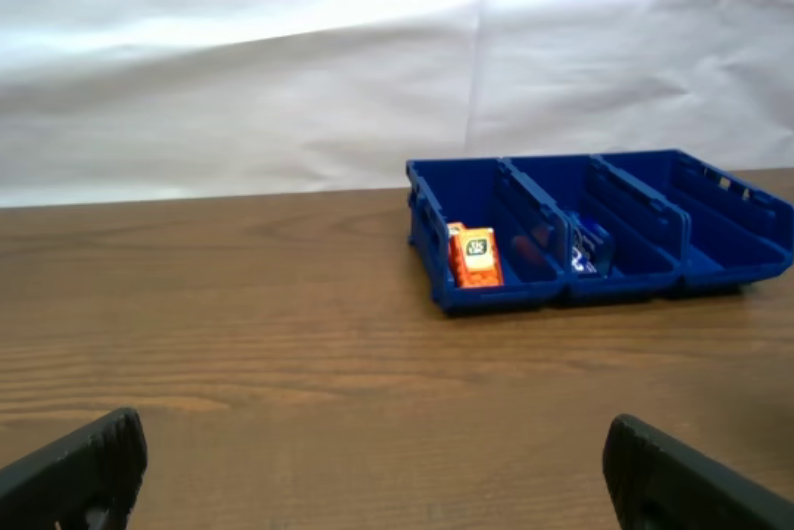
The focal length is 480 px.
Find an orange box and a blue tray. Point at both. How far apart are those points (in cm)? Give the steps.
Orange box: pixel (474, 251), depth ≈ 40.0 cm
Blue tray: pixel (703, 230), depth ≈ 46.6 cm
Gap in the image plane ≈ 24.4 cm
Depth gap = 46.6 − 40.0 = 6.6 cm
Straight-line distance = √(gap in the image plane² + depth gap²) = √(24.4² + 6.6²) = 25.3 cm
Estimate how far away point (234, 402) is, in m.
0.320
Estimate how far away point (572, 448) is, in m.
0.289
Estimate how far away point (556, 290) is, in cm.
37.8
